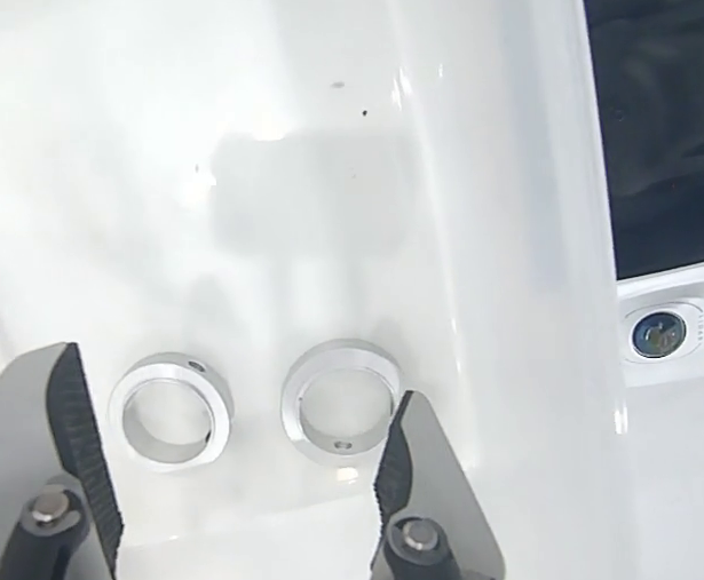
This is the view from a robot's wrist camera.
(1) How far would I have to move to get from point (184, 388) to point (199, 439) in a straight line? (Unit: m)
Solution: ~0.029 m
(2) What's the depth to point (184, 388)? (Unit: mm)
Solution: ~200 mm
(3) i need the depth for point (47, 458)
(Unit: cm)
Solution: ~9.0 cm
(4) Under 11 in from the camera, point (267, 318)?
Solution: yes
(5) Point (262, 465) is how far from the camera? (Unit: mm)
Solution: ~223 mm
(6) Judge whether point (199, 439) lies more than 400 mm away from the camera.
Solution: no
